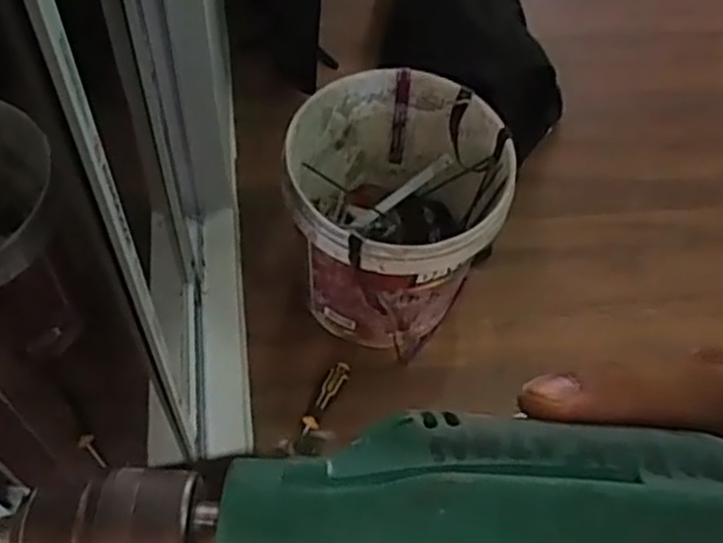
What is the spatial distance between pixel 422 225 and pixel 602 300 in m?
0.339

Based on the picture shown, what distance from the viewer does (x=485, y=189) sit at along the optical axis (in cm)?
108.1

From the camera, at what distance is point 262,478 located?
15.8 centimetres

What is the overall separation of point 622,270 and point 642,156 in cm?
30.6

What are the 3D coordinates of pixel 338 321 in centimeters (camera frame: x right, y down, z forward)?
(-3.6, 7.8, 118.4)

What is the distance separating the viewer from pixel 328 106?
42.80 inches

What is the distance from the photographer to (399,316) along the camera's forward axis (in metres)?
1.138

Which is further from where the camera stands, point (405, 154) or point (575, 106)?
point (575, 106)

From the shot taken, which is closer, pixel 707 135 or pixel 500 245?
pixel 500 245

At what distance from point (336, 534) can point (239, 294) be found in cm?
108.2

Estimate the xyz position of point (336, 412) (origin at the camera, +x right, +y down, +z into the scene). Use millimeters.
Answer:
(-39, 212, 1130)

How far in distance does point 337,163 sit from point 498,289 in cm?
35.5

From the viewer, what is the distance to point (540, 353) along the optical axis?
1267 millimetres

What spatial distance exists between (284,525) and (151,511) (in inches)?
1.22

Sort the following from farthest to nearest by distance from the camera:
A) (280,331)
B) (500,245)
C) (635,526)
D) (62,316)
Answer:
(500,245) → (280,331) → (62,316) → (635,526)

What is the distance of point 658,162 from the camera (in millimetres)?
1550

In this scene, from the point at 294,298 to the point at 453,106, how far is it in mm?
409

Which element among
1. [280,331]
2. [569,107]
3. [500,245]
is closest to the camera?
[280,331]

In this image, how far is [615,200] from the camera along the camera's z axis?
147.2 cm

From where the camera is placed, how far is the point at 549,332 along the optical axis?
1.288 meters

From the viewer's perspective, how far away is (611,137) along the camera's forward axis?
1.554 metres

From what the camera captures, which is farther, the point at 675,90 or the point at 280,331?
the point at 675,90

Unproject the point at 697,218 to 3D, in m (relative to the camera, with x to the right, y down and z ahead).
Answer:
(0.636, -0.101, 1.482)
